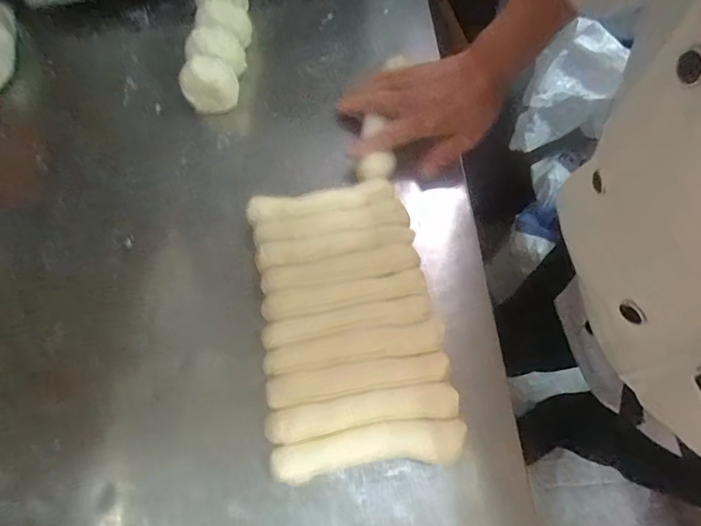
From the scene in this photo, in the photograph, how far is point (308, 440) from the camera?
12.83 inches

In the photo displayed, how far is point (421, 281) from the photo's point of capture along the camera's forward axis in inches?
14.43

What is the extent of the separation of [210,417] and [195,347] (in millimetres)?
59

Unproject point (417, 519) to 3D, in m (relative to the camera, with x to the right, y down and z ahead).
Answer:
(0.048, 0.184, 0.324)

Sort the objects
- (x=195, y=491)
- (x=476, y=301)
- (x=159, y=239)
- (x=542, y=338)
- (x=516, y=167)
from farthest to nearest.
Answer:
(x=516, y=167)
(x=542, y=338)
(x=159, y=239)
(x=476, y=301)
(x=195, y=491)

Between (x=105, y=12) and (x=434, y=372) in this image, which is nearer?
(x=434, y=372)

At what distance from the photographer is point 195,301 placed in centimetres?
39.0

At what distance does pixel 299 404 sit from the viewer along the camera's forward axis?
0.333m

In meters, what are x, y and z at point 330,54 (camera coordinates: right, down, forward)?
(-0.022, -0.238, 0.516)

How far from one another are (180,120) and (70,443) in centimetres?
32.2

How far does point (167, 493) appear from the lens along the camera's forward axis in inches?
12.89

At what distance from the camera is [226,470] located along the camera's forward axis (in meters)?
0.333

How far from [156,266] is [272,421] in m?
0.179

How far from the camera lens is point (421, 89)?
418 mm

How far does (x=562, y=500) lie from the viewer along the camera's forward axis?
3.267ft

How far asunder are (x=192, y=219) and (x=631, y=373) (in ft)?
1.222

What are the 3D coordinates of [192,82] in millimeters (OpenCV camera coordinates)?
(-156, -177, 446)

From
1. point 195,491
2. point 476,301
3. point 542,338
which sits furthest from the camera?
point 542,338

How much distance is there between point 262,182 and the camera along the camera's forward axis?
450 mm

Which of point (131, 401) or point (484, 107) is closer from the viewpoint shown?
point (131, 401)

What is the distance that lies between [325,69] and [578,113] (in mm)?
495

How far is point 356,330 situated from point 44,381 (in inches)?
9.94

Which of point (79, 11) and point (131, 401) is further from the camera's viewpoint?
point (79, 11)
